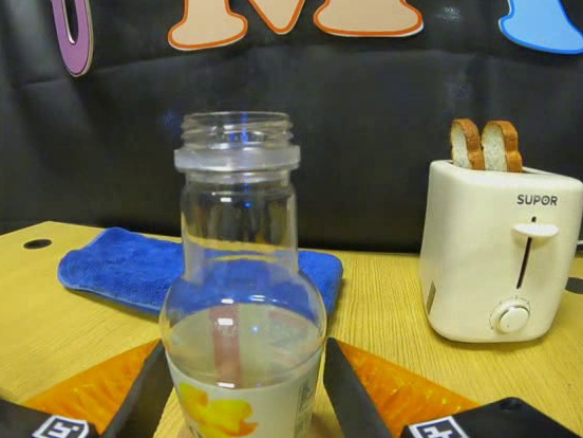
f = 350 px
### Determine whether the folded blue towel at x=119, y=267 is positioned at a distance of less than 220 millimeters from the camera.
No

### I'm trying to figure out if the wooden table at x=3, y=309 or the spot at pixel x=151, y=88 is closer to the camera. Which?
The wooden table at x=3, y=309

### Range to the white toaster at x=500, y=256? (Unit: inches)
8.7 inches

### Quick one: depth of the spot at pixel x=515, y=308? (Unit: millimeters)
215 millimeters

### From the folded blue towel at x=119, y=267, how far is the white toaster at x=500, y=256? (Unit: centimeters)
37.3 centimeters

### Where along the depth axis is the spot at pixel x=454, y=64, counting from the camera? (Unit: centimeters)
36.7 centimeters

